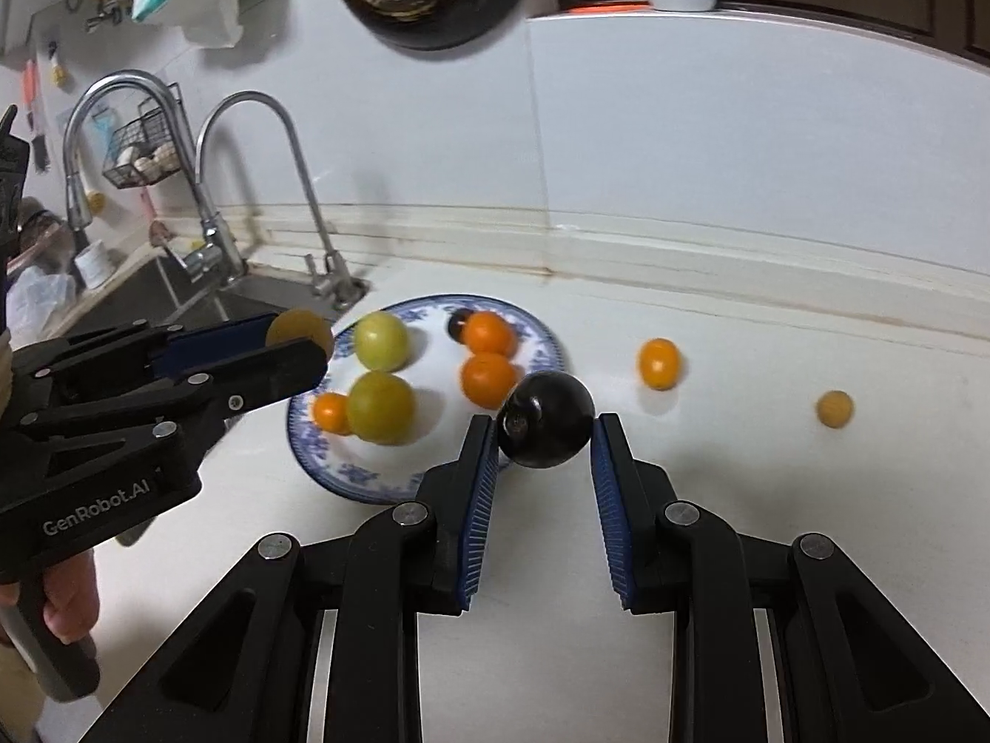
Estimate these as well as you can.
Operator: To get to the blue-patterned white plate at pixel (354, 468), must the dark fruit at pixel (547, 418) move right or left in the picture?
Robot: left
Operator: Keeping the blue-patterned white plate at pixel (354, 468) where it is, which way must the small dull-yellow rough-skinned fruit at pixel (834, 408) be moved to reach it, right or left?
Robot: left
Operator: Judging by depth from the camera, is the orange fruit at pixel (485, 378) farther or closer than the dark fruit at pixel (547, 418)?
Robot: farther
